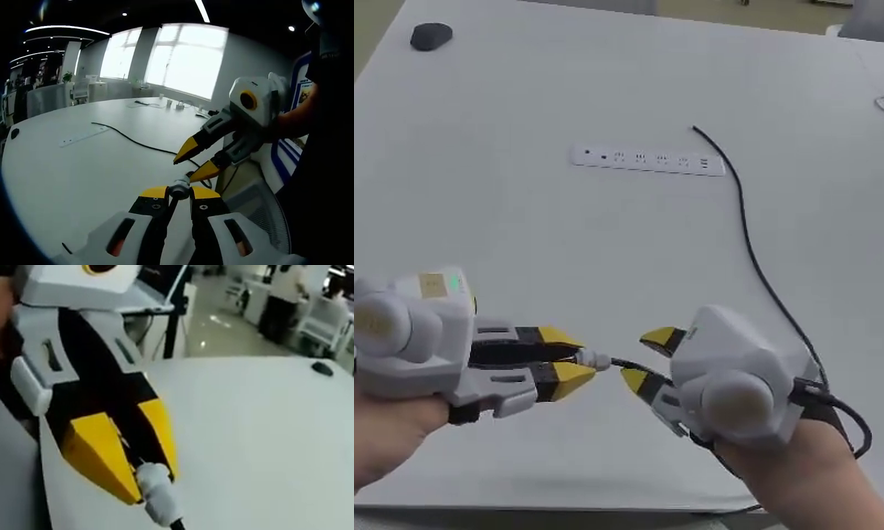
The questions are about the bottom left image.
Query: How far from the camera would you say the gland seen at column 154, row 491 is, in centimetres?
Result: The depth is 11.7 centimetres.
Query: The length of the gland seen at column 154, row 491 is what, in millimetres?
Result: That's around 33 millimetres.
